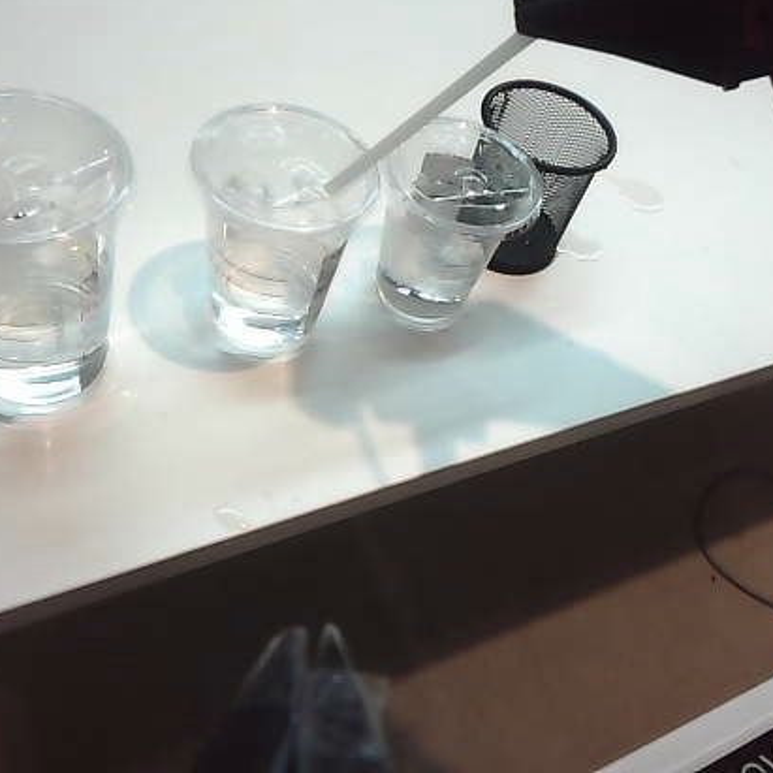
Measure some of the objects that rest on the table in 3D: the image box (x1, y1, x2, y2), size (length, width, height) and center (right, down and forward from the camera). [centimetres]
- clear plastic cup: [190, 103, 378, 357]; [9.0, 7.7, 12.5]; [-6.4, -7.8, 47.5] cm
- clear plastic cup: [376, 118, 542, 331]; [8.3, 7.0, 11.1]; [3.5, -9.0, 51.9] cm

